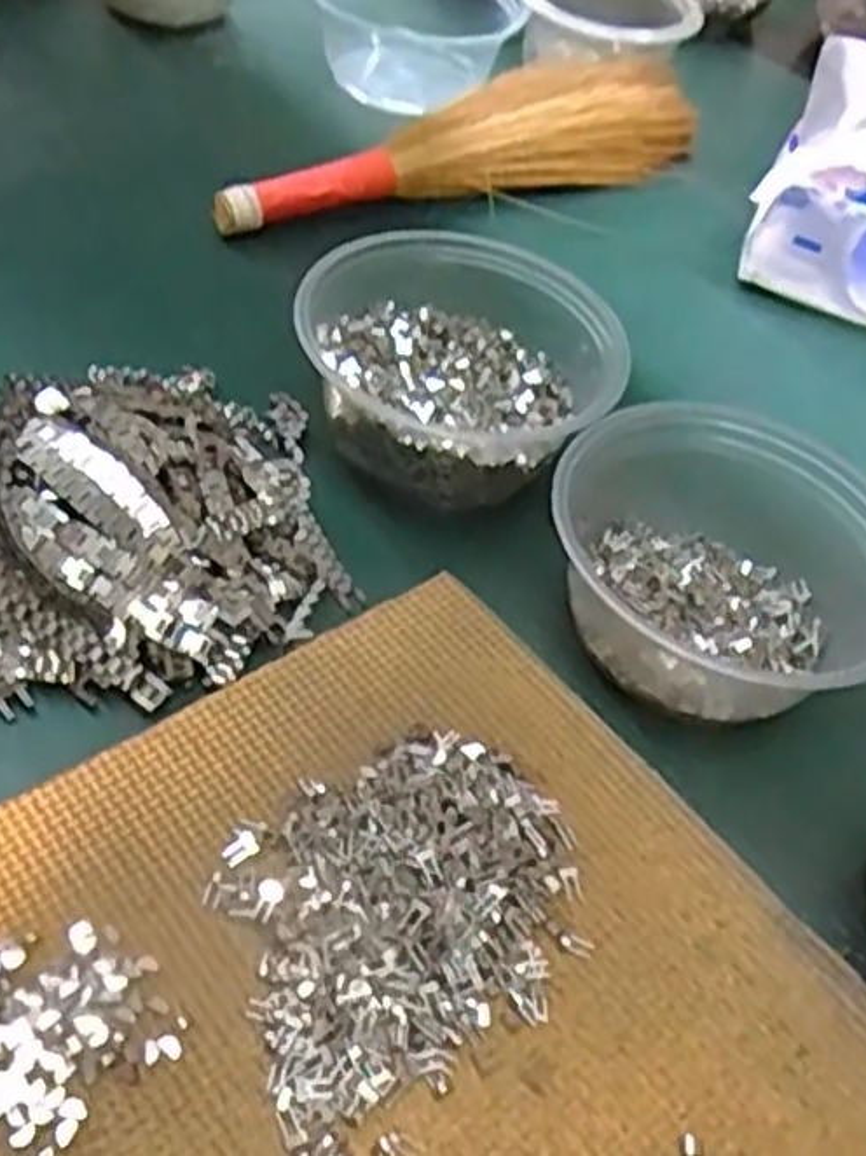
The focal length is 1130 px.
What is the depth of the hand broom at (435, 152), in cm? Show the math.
Endpoints: (217, 191), (696, 127)
True size ≈ 27.5 cm
Apparent size = √((696 − 217)² + (191 − 127)²) = 483 px
Distance = focal length × true size / apparent size = 1130 × 27.5 / 483 = 64.3 cm
